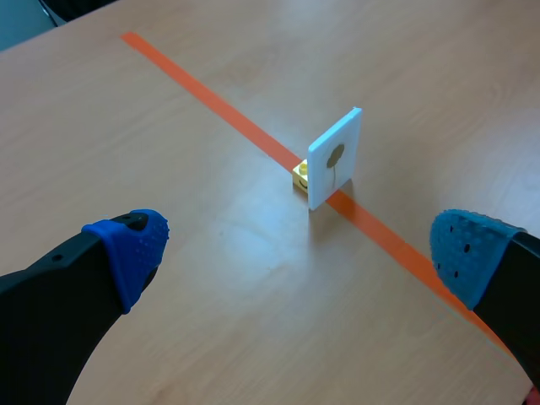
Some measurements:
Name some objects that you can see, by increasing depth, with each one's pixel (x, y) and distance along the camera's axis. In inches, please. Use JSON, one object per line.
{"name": "white square tile", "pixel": [331, 159], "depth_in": 10.4}
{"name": "orange tape strip", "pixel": [401, 251], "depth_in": 10.8}
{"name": "yellow toy brick", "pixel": [299, 175], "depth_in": 11.7}

